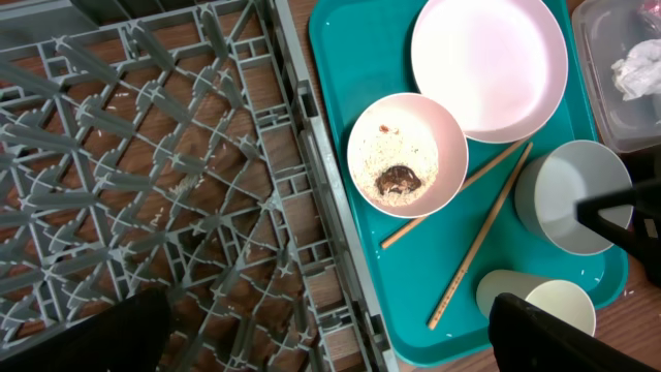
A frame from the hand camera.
Question: How much length does the brown scrap have?
Answer: 4.4 cm.

Question: How wide is the brown scrap, for grasping purposes?
Answer: 2.8 cm.

Question: I'm wondering how far the brown scrap at (398, 183) is from the tissue at (635, 70).
Answer: 32.7 cm.

